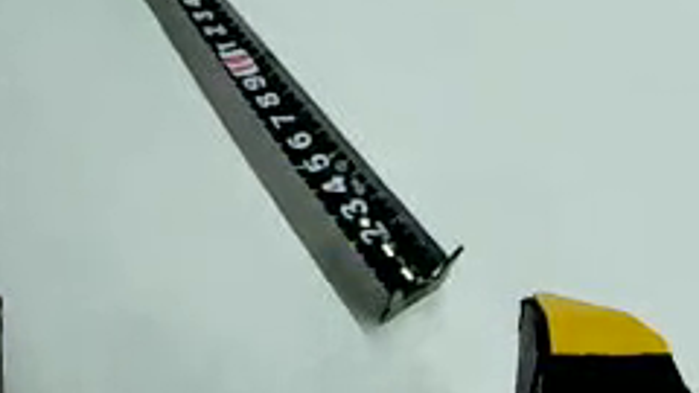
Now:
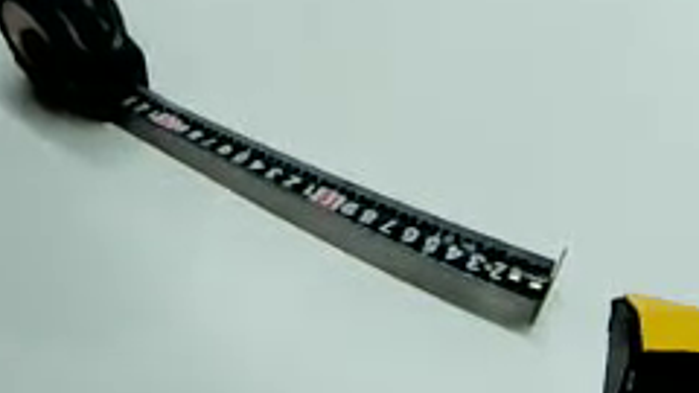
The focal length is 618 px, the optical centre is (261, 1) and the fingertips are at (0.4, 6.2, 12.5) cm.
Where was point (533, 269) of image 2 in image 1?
[416, 251]
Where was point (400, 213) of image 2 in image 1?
[304, 112]
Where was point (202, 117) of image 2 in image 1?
out of view
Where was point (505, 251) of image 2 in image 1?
[394, 213]
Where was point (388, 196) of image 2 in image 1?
[303, 87]
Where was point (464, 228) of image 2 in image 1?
[364, 162]
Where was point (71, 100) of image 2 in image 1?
out of view
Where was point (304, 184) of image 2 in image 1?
[225, 38]
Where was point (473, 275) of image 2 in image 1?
[340, 225]
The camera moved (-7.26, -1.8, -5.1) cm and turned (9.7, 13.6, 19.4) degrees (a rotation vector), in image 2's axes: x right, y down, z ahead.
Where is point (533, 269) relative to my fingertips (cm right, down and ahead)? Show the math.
Match in image 1: (416, 251)
Lens distortion: too large to triangulate
Depth by eye ≈ 20.5 cm
Right of the camera ≈ 10.5 cm
Down from the camera ≈ 10.3 cm
From the fingertips = (right, down, depth) − fingertips = (10.5, 10.3, 20.5) − (0.4, 6.2, 12.5) = (10.1, 4.1, 8.0) cm
Between the fingers? no
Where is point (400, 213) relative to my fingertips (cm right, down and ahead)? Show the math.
Match in image 1: (304, 112)
Lens distortion: large, but it has little effect on this depth
With the camera's turn undone = (304, 112) rotated by (-9.7, -13.6, -19.4) degrees = (212, 227)
Parallax in x = 212 − 400 = -188 px
Pixels from centre = 212 − 261 = -49 px
Depth = (focal length × move right − pixels from centre × move ahead) ÷ parallax = (618 × (-7.26) − (-49) × (-5.1)) ÷ (-188) = (-4486.68 − 249.9) ÷ (-188) = -4736.58 ÷ (-188) = 25.2 cm
Right of the camera ≈ 6.0 cm
Down from the camera ≈ 9.2 cm
From the fingertips = (right, down, depth) − fingertips = (6.0, 9.2, 25.2) − (0.4, 6.2, 12.5) = (5.6, 3.0, 12.7) cm
Between the fingers? no
